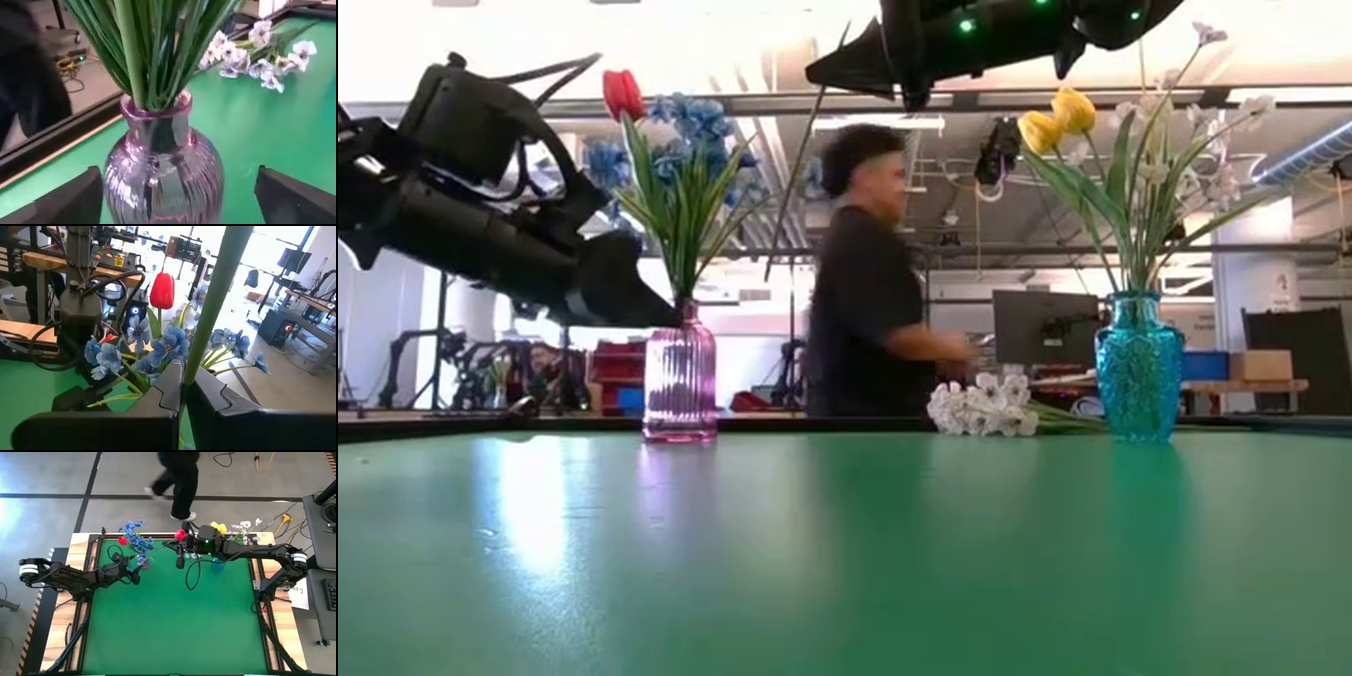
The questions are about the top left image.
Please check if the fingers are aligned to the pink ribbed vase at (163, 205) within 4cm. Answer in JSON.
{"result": true}
